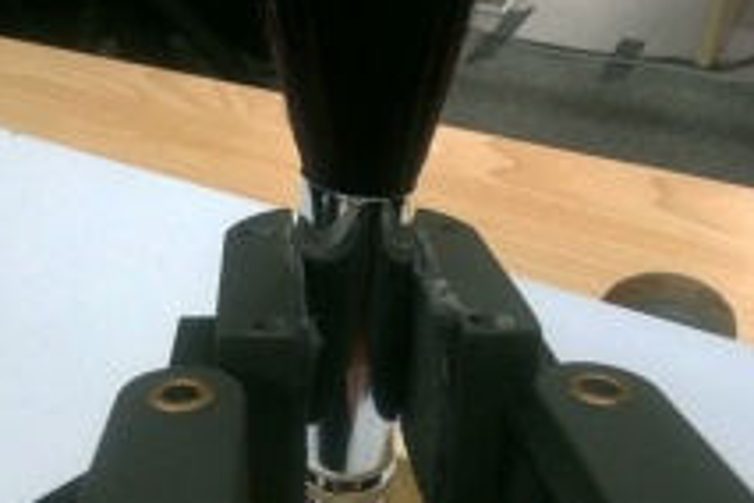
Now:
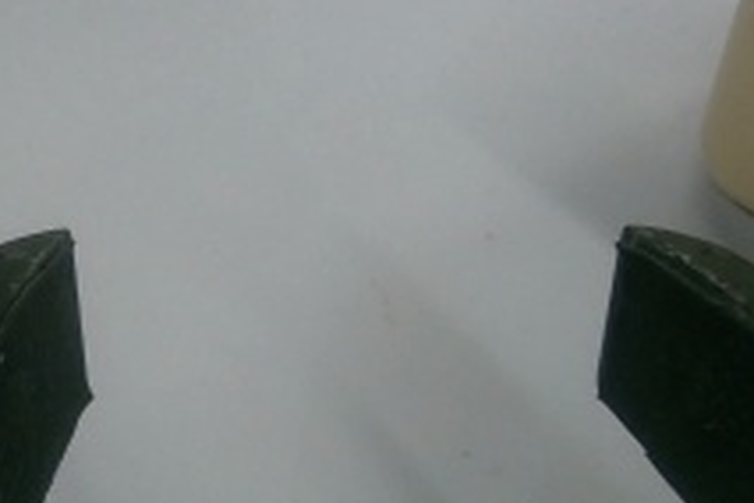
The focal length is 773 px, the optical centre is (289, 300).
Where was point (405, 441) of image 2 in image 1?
out of view
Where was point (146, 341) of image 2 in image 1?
out of view
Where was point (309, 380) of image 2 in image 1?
out of view
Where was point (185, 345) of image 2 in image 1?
out of view
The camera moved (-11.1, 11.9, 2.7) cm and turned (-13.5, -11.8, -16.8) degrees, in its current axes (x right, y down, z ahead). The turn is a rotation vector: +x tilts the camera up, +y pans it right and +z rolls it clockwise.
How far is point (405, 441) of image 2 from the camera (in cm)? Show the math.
Same point in image 1: out of view, so can't triangulate
Depth ≈ 17.7 cm
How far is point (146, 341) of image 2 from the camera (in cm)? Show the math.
Same point in image 1: out of view, so can't triangulate
Depth ≈ 20.7 cm
